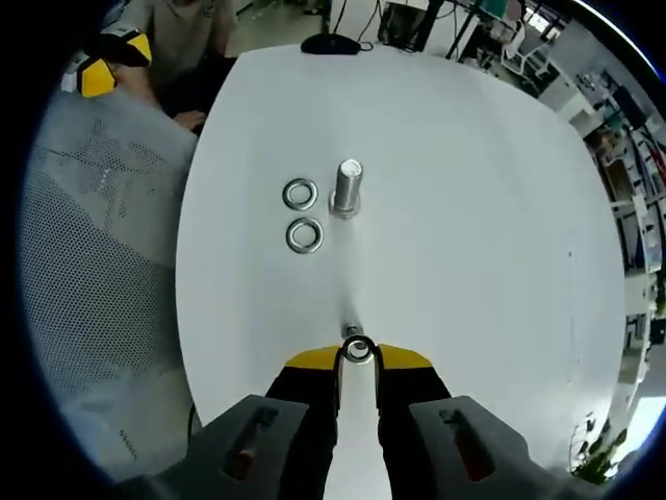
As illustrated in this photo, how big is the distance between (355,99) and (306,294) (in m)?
0.27

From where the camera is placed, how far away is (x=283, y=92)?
25.7cm

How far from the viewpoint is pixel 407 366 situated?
87mm

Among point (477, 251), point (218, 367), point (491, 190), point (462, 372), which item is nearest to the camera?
point (218, 367)

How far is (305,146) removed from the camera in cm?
23.6

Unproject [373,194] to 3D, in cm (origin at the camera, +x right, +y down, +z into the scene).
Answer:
(2.5, -6.0, 23.0)

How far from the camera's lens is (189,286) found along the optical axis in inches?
7.32

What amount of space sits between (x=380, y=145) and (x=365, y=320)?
0.661 feet

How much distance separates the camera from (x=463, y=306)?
213mm

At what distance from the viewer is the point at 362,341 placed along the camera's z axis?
0.422 ft

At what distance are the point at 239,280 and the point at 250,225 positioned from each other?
5.7 centimetres

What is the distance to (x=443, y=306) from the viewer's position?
0.21m

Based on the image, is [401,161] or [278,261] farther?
[401,161]

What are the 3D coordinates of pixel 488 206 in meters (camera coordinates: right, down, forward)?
(0.185, -0.058, 0.247)

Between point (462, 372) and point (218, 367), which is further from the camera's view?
point (462, 372)

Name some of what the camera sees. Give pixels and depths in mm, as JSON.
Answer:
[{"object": "small washer", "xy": [357, 350], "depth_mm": 131}, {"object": "bigger upright bolt", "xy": [347, 189], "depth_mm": 175}]

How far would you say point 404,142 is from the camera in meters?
0.25

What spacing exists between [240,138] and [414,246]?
9.85 inches
